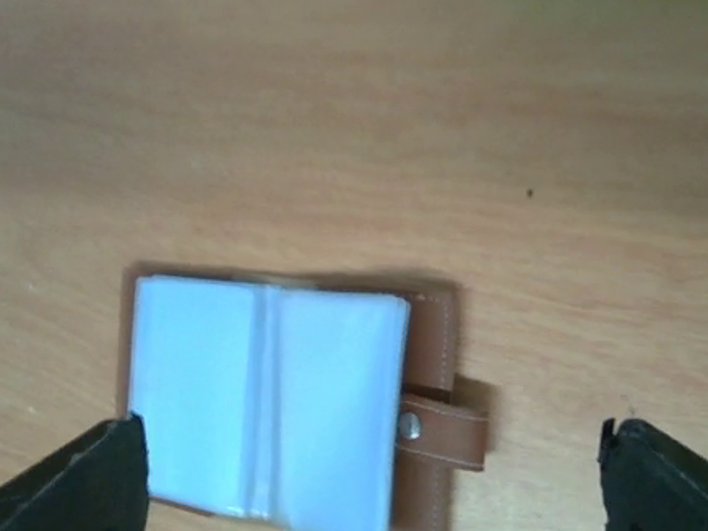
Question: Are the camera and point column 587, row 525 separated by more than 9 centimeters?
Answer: yes

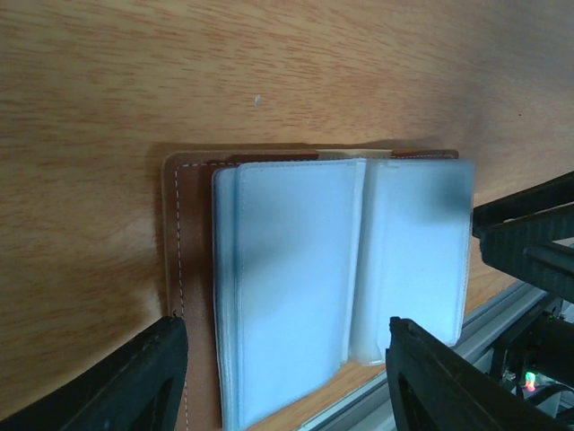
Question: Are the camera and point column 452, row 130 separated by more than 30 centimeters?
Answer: no

